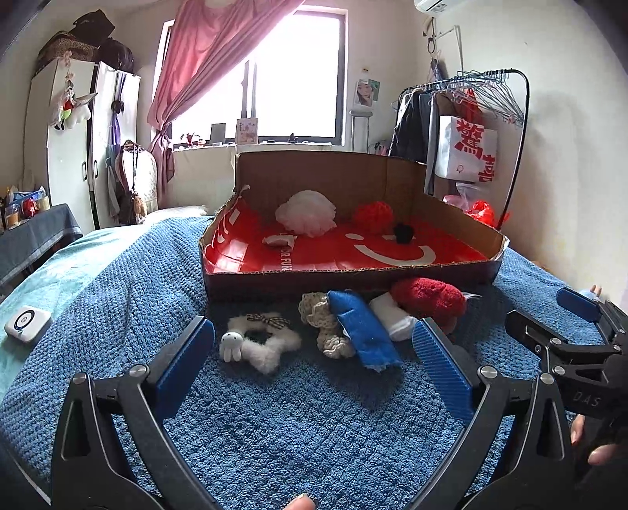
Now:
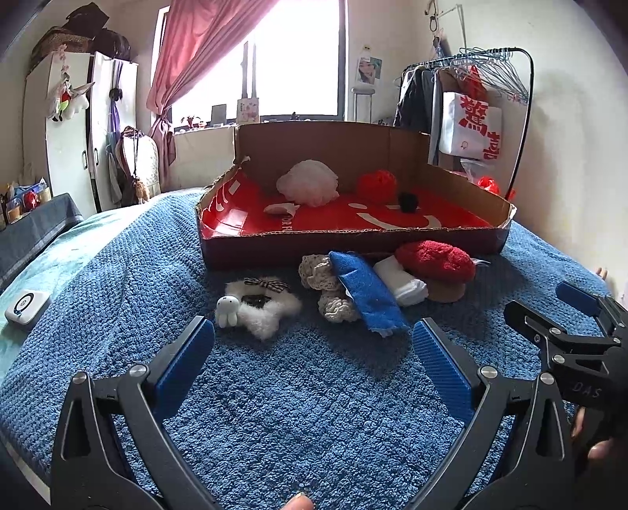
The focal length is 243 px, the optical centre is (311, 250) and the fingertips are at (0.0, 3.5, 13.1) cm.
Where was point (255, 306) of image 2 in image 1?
[257, 342]
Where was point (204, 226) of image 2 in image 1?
[207, 262]
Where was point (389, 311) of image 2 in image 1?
[383, 348]
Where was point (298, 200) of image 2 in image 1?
[296, 230]
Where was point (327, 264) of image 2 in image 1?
[326, 303]
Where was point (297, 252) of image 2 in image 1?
[297, 288]
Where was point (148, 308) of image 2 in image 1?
[153, 338]
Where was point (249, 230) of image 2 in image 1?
[249, 263]
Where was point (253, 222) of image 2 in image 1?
[253, 253]
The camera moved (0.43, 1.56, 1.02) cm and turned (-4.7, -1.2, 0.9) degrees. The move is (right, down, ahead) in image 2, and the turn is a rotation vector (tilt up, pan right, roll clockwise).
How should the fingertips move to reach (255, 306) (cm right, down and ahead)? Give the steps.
Match in image 1: (257, 342)
Lens distortion: too large to triangulate
Depth: about 16.4 cm
Right of the camera: about -4.0 cm
Down from the camera: about 3.9 cm
Offset = (right, down, depth) - fingertips = (-4.0, 3.9, 16.4) - (0.0, 3.5, 13.1) = (-4.0, 0.4, 3.3) cm
Would the fingertips close on that exact spot? no
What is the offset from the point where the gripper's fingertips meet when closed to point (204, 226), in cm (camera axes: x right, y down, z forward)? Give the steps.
Match in image 1: (207, 262)
Lens distortion: too large to triangulate
Depth: about 19.4 cm
Right of the camera: about -9.2 cm
Down from the camera: about -2.1 cm
Offset = (right, down, depth) - fingertips = (-9.2, -2.1, 19.4) - (0.0, 3.5, 13.1) = (-9.2, -5.6, 6.3) cm
Would the fingertips close on that exact spot? no
